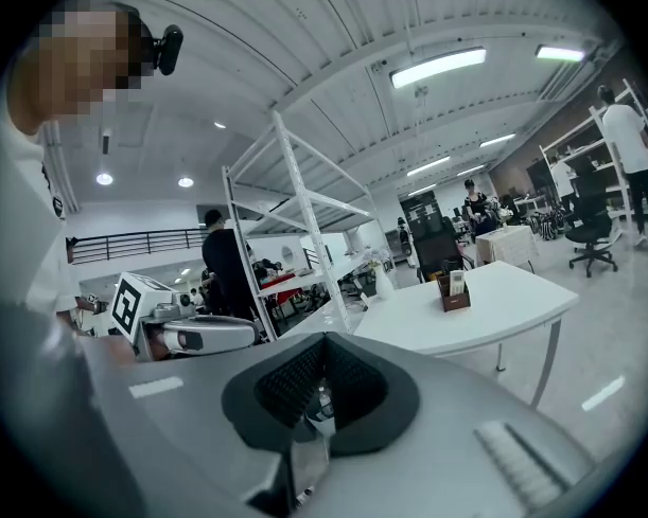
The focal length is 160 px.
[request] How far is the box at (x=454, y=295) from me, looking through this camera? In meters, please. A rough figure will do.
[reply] Approximately 0.49 meters.
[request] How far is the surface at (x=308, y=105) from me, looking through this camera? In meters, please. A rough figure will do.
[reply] Approximately 1.48 meters.
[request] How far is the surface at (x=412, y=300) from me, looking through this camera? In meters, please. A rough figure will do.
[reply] Approximately 0.74 meters.
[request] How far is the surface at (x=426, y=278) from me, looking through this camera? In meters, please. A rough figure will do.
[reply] Approximately 1.65 meters.
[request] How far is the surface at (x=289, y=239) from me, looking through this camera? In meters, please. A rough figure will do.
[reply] Approximately 4.81 meters.
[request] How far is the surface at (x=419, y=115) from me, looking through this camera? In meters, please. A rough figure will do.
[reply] Approximately 1.93 meters.
